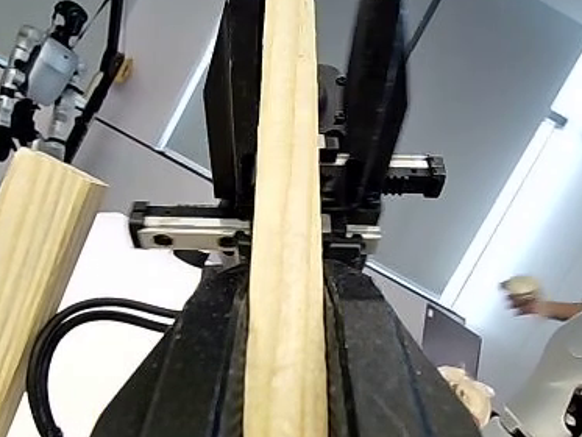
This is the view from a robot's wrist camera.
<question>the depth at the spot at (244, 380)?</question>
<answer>Approximately 6.6 cm.</answer>
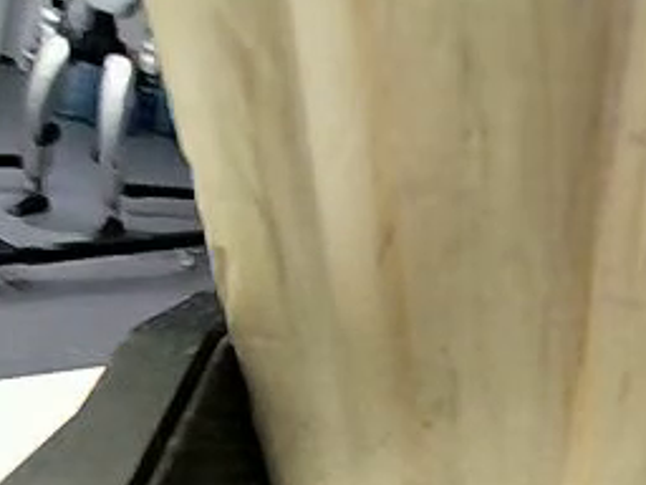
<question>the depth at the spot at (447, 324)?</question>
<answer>Approximately 6.0 cm.</answer>
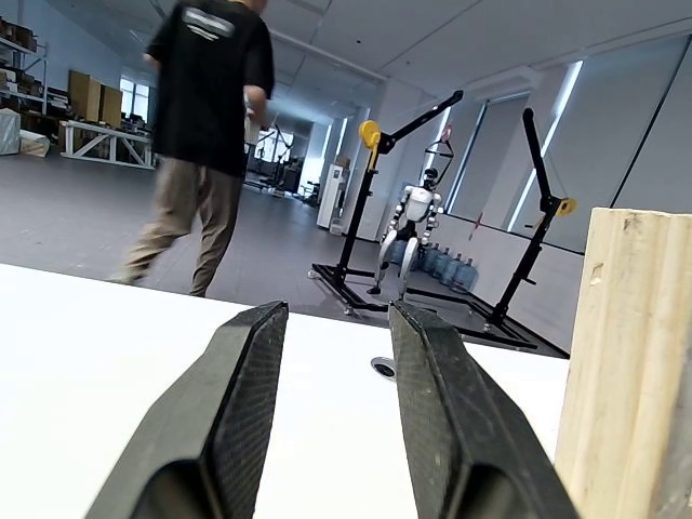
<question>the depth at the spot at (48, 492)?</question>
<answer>Approximately 19.2 cm.</answer>
